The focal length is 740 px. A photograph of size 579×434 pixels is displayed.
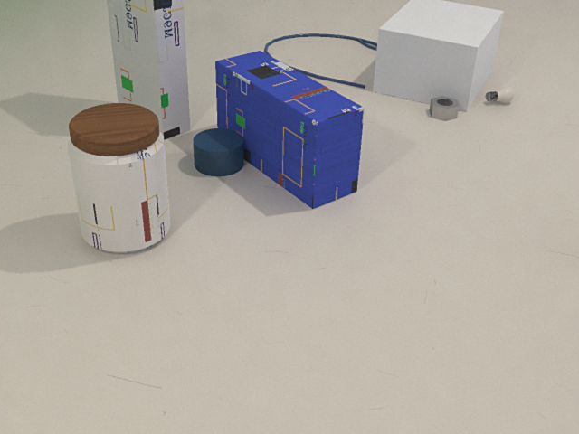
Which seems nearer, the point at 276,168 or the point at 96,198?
the point at 96,198

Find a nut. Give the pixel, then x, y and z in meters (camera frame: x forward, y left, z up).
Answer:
[443,108], at (0.899, -0.188, 0.132)

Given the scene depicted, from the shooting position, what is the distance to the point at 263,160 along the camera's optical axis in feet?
2.557

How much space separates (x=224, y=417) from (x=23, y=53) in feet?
2.354

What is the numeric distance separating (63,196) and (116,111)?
0.140 m

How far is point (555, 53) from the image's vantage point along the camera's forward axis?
1.109 meters

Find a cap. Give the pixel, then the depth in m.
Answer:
(218,152), 0.766 m

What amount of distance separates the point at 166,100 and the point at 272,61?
4.95 inches

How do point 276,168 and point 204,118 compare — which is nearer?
point 276,168

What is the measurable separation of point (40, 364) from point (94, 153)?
172 millimetres

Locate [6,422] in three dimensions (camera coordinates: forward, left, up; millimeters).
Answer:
(507, 190, -138)

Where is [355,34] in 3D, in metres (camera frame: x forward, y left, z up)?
(1.148, -0.103, 0.282)

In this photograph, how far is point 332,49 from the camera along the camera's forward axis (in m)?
1.094

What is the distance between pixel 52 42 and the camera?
3.540 ft

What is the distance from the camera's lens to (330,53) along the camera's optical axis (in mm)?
1079

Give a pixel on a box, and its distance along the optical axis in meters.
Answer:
(291, 127), 0.717 meters

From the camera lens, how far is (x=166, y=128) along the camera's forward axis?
0.840m

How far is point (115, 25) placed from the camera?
0.826 m

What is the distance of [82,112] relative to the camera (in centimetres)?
64.3
